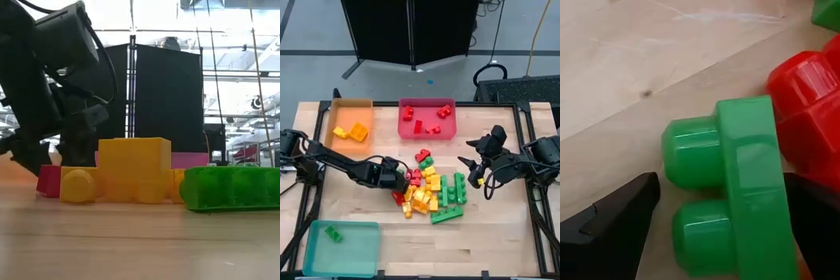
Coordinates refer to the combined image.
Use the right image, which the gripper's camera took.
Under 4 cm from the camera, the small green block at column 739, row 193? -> No
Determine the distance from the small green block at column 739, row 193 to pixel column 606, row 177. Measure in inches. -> Approx. 2.1 in
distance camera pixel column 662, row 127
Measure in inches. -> Approx. 4.1 in
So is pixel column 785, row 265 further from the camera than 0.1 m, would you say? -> No
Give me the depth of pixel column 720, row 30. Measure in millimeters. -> Approx. 113 mm
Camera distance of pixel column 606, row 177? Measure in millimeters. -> Approx. 98 mm
